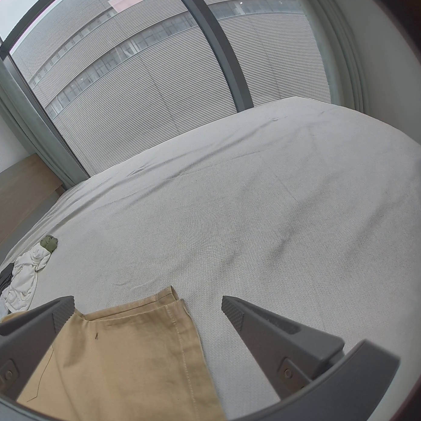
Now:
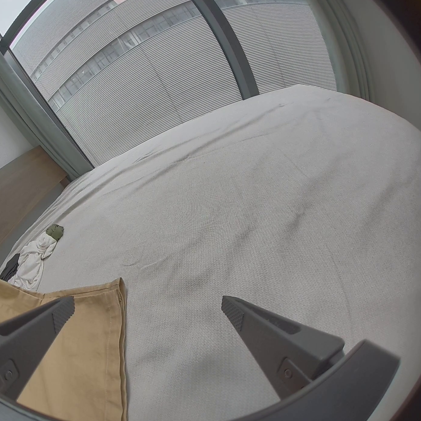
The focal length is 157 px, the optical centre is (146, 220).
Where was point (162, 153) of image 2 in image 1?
[156, 167]
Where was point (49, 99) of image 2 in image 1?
[47, 105]
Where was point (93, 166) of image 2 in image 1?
[89, 175]
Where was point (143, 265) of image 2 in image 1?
[134, 285]
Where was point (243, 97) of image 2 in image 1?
[237, 109]
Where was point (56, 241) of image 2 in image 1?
[50, 253]
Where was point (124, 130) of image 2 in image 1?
[120, 140]
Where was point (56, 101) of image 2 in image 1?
[54, 107]
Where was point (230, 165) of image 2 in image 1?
[220, 184]
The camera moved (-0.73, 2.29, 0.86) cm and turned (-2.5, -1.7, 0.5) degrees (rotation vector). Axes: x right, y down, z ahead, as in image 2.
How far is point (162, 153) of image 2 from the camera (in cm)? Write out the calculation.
In image 1: (156, 167)
Lens distortion: small
With the camera's turn undone = (156, 167) rotated by (2.5, 1.7, -0.5) degrees = (160, 159)
Parallax in y = 159 - 153 = 6 px, too small to triangulate
Depth by eye ≈ 54.7 cm
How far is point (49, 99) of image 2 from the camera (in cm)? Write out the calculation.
In image 1: (47, 105)
Lens distortion: too large to triangulate
Depth by eye ≈ 99.3 cm
